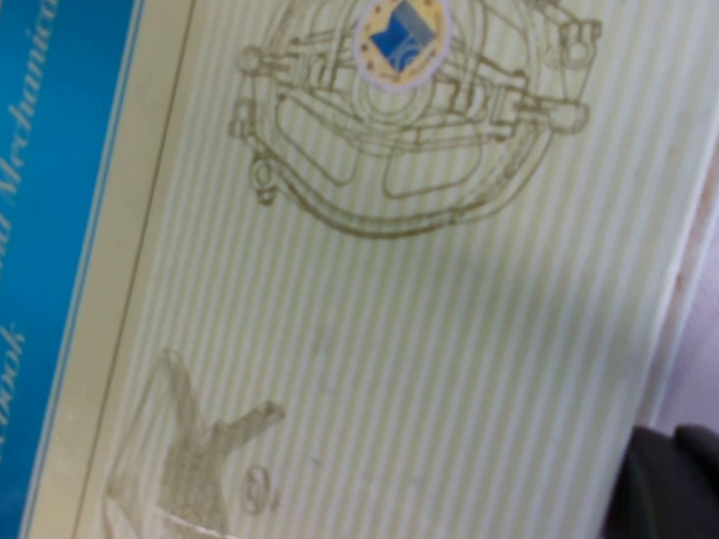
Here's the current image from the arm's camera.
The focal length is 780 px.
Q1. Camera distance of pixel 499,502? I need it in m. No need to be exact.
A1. around 0.11 m

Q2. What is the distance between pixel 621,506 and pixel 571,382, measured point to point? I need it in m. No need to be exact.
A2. around 0.02 m

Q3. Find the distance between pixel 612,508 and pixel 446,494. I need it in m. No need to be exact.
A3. around 0.02 m

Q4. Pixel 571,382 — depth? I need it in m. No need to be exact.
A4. around 0.11 m

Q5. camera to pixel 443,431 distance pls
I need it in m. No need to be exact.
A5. around 0.12 m

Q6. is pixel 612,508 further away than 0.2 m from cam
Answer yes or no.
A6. no

